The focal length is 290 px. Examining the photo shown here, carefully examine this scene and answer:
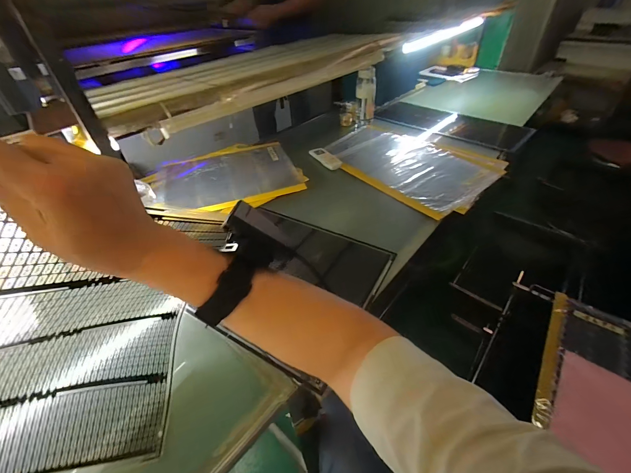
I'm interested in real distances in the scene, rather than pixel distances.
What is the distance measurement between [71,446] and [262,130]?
2078 mm

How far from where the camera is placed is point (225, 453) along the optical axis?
0.43 m

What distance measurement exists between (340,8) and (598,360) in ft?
5.83

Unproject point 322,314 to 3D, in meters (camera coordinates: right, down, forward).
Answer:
(0.006, 0.072, 0.266)

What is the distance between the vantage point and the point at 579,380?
717 mm

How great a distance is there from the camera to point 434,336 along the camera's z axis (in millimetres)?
1632

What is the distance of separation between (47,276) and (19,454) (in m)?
0.29

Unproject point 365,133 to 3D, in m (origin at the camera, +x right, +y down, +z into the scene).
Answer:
(0.218, -0.452, 1.274)

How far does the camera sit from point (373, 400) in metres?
0.23

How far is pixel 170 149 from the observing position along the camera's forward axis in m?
1.96

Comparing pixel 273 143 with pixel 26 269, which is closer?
pixel 26 269

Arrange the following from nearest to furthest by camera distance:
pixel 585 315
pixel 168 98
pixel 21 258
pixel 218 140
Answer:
pixel 21 258, pixel 168 98, pixel 585 315, pixel 218 140

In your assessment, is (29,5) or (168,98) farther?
(168,98)

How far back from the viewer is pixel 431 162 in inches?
41.30

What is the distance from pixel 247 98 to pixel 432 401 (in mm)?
747

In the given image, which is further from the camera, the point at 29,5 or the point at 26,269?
the point at 29,5

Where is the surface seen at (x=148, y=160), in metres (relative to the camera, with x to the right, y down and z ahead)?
(-1.071, -0.489, 1.865)

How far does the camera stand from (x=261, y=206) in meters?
0.84

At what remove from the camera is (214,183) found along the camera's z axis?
960 mm

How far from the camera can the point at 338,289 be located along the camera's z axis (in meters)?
0.63

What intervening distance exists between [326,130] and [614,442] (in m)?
1.37

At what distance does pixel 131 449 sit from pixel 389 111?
1.67 m

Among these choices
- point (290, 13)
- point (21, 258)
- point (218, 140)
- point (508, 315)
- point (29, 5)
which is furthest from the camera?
point (218, 140)
